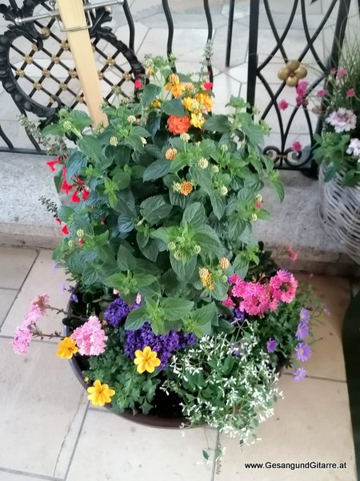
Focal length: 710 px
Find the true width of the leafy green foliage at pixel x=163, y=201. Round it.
Just about 39 centimeters.
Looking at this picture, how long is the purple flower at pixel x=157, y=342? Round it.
Somewhere around 12 centimeters.
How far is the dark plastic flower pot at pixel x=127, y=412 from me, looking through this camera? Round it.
Around 122 centimeters.
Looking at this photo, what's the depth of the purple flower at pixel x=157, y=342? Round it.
Somewhere near 119 centimeters.
